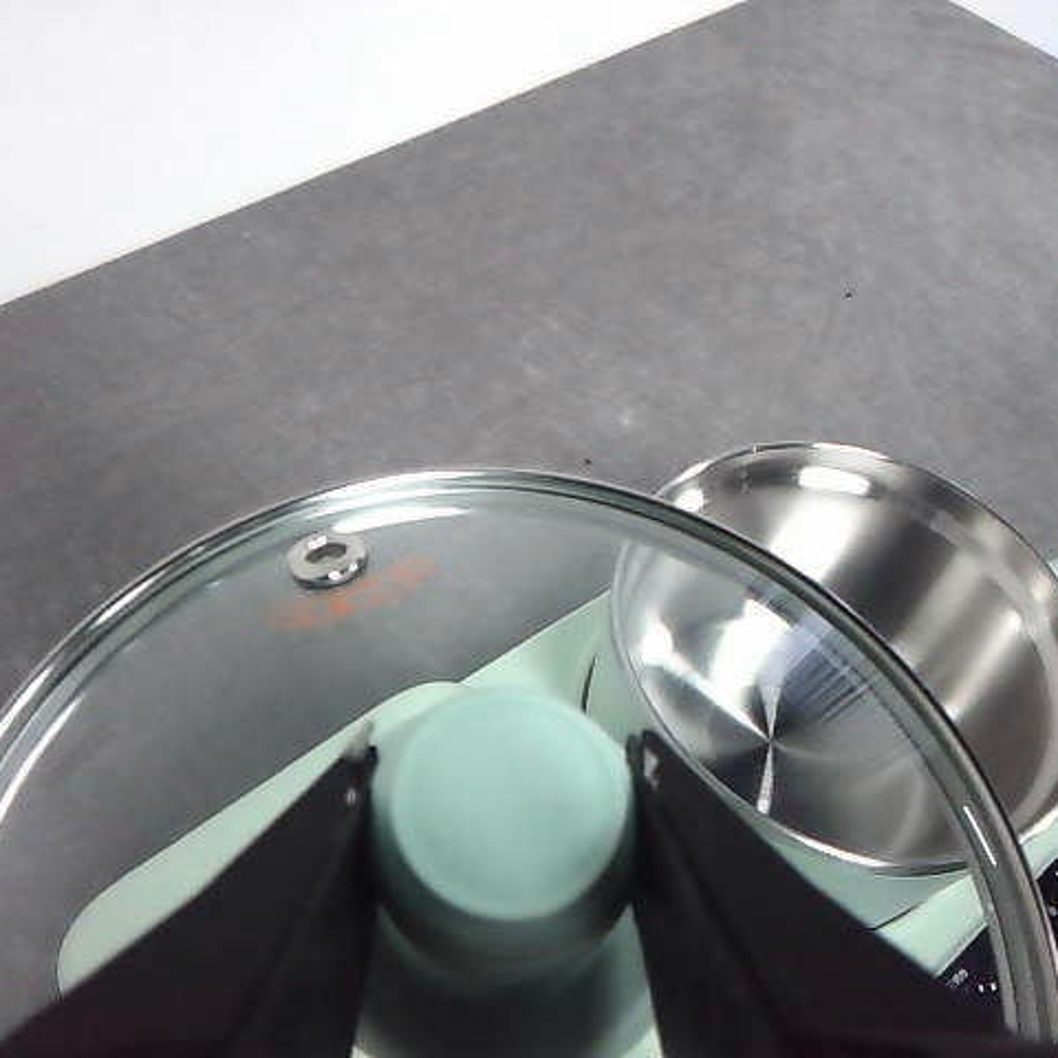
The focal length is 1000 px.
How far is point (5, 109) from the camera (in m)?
0.506
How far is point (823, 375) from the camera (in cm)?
59.4
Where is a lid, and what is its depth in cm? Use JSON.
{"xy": [327, 611], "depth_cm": 17.0}
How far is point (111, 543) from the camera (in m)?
0.492
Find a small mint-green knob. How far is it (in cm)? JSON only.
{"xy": [499, 803], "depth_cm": 10.7}
